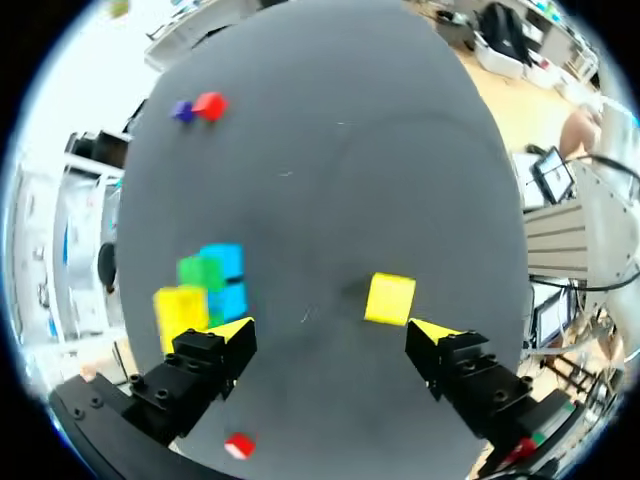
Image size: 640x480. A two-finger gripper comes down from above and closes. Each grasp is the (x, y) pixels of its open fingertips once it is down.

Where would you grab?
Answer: [[355, 289], [420, 299]]

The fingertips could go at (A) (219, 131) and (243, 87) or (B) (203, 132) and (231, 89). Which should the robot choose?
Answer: B

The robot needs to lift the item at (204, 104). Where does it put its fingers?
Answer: [[202, 131], [225, 90]]

